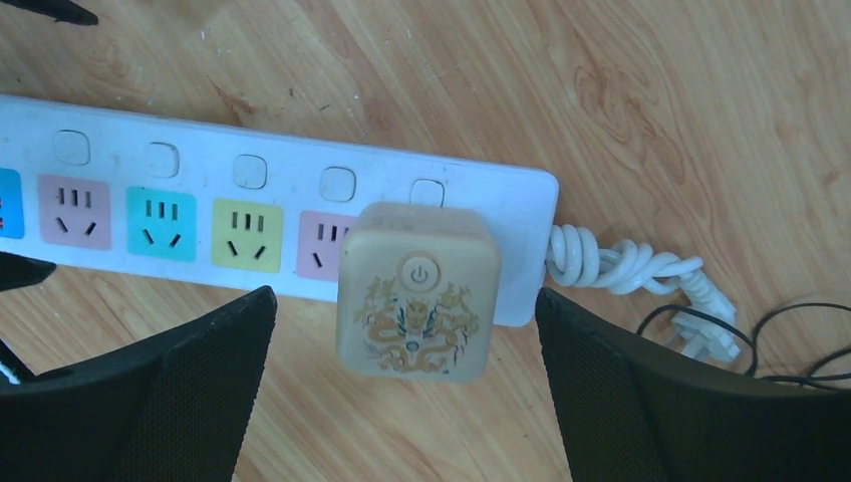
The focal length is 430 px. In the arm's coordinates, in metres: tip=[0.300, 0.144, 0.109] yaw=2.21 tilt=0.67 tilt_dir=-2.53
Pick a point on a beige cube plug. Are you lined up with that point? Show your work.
Beige cube plug: at (420, 263)
Where the gripper would land, going straight down: (404, 294)
Error right in the image ≈ 0.006 m
Error up in the image ≈ 0.012 m
Image right, in the arm's axes = (cos(yaw), sin(yaw)) = (cos(2.21), sin(2.21)) = (-0.597, 0.803)
Image up, in the arm's axes = (-sin(yaw), cos(yaw)) = (-0.803, -0.597)
Move = error right · image right + error up · image up = 0.006 · (-0.597, 0.803) + 0.012 · (-0.803, -0.597) = (-0.013, -0.002) m
New position = tip + move = (0.300, 0.144) + (-0.013, -0.002) = (0.287, 0.142) m
Length of the move = √((-0.013)² + (-0.002)²) = 0.013 m
Lined up (within 0.02 m)? 0.013 < 0.02, so yes
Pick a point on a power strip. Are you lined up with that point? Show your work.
Power strip: at (143, 195)
Where the gripper would land, going straight down: (404, 294)
Error right in the image ≈ -0.126 m
Error up in the image ≈ 0.029 m
Image right, in the arm's axes = (cos(yaw), sin(yaw)) = (cos(2.21), sin(2.21)) = (-0.597, 0.803)
Image up, in the arm's axes = (-sin(yaw), cos(yaw)) = (-0.803, -0.597)
Move = error right · image right + error up · image up = -0.126 · (-0.597, 0.803) + 0.029 · (-0.803, -0.597) = (0.052, -0.118) m
New position = tip + move = (0.300, 0.144) + (0.052, -0.118) = (0.352, 0.026) m
Length of the move = √(0.052² + (-0.118)²) = 0.129 m
Lined up (within 0.02 m)? 0.129 ≥ 0.02, so no
